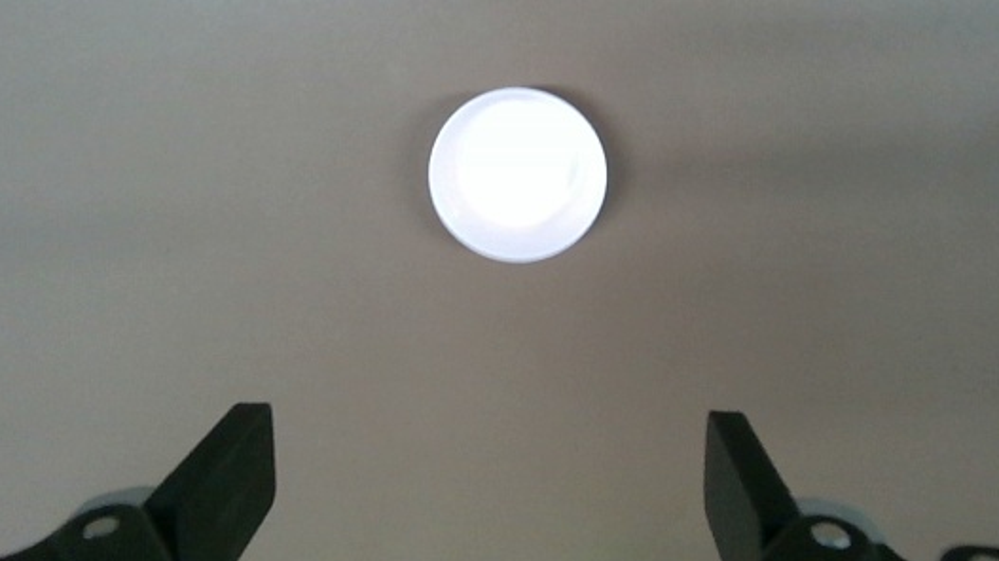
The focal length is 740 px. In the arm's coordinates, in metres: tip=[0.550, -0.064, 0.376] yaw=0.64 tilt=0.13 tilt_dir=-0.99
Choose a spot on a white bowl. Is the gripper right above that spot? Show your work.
White bowl: pixel (516, 158)
Spot straight below the gripper: (525, 148)
Error right in the image ~ -0.007 m
Error up in the image ~ -0.007 m
Image right, in the arm's axes = (cos(yaw), sin(yaw)) = (cos(0.64), sin(0.64)) = (0.802, 0.597)
Image up, in the arm's axes = (-sin(yaw), cos(yaw)) = (-0.597, 0.802)
Move = error right * image right + error up * image up = -0.007 * (0.802, 0.597) + (-0.007) * (-0.597, 0.802) = (-0.001, -0.010) m
New position = tip + move = (0.550, -0.064) + (-0.001, -0.010) = (0.549, -0.074) m
Distance to move = sqrt((-0.001)**2 + (-0.010)**2) = 0.010 m
Lined up (within 0.02 m)? 0.010 < 0.02, so yes
